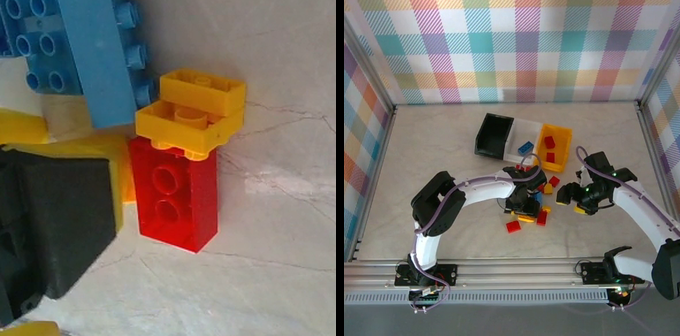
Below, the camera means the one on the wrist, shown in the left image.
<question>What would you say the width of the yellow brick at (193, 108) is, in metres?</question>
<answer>roughly 0.037 metres</answer>
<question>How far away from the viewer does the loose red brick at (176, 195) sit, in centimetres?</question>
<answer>roughly 19.2 centimetres</answer>
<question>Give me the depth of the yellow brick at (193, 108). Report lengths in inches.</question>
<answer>roughly 6.9 inches</answer>
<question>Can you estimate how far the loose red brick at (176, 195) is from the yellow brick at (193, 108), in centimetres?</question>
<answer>roughly 3.9 centimetres</answer>
